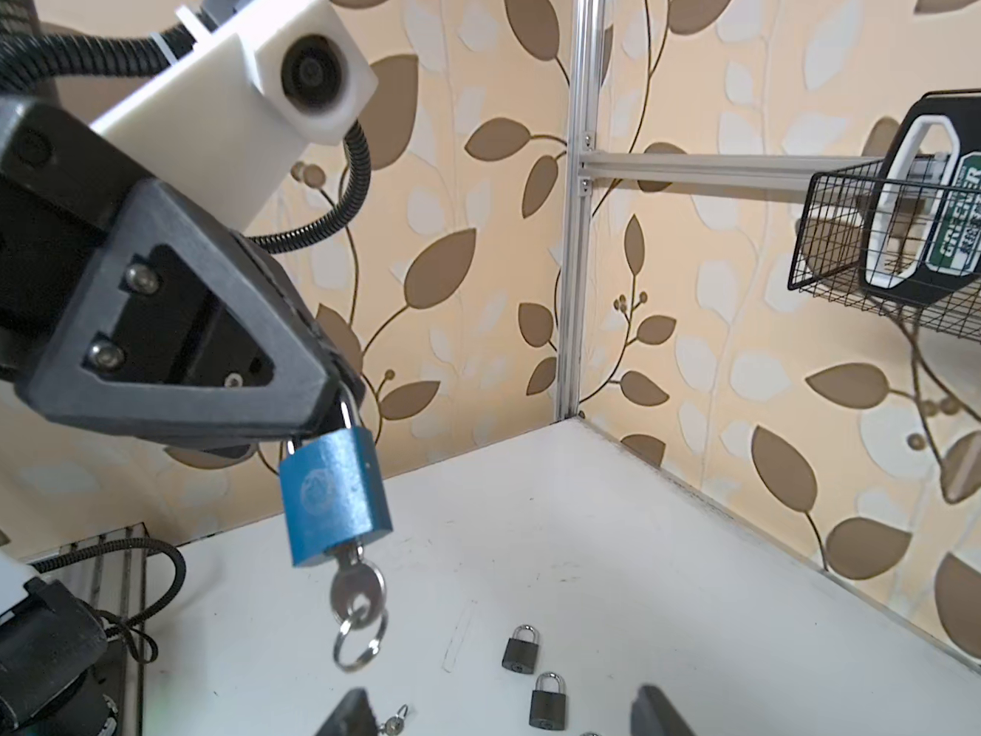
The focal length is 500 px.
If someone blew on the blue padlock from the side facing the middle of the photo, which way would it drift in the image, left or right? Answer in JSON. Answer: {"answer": "left"}
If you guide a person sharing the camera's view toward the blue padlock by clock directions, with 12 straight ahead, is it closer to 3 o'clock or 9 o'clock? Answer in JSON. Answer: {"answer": "9 o'clock"}
